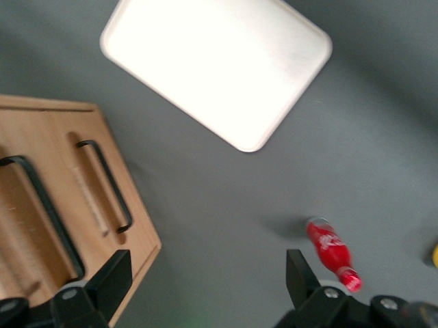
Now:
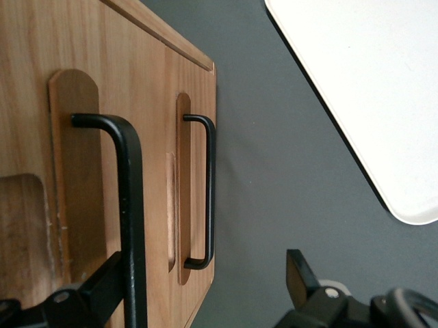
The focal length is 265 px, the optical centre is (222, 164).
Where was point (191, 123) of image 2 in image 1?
[85, 146]
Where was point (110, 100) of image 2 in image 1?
[16, 150]
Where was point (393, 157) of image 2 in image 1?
[226, 116]
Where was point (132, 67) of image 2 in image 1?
[24, 131]
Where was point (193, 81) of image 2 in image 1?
[77, 122]
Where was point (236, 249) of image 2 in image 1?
[166, 218]
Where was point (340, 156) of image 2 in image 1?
[197, 128]
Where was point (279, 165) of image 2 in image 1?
[165, 150]
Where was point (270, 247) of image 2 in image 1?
[186, 206]
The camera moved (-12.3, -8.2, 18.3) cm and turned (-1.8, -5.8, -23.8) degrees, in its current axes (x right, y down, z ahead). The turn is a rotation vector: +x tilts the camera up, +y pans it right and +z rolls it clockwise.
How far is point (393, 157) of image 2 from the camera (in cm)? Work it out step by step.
Match in image 1: (226, 116)
Lens distortion: small
Without the rotation = (226, 116) rotated by (1.8, 5.8, 23.8) degrees = (273, 118)
Shift in x = 273 - 393 = -120 px
Pixels from centre = 273 - 222 = 51 px
Depth = (focal length × move right - pixels from centre × move ahead) / shift = (265 × (-12.3) - 51 × 18.3) / (-120) = (-3259.5 - 933.3) / (-120) = -4192.8 / (-120) = 34.9 cm
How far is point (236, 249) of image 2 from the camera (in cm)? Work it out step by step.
Match in image 1: (166, 218)
Lens distortion: small
Without the rotation = (166, 218) rotated by (1.8, 5.8, 23.8) degrees = (178, 188)
Shift in y = 188 - 249 = -61 px
Pixels from centre = 188 - 164 = 24 px
Depth = (focal length × move down - pixels from centre × move ahead) / shift = (265 × (-8.2) - 24 × 18.3) / (-61) = (-2173 - 439.2) / (-61) = -2612.2 / (-61) = 42.8 cm
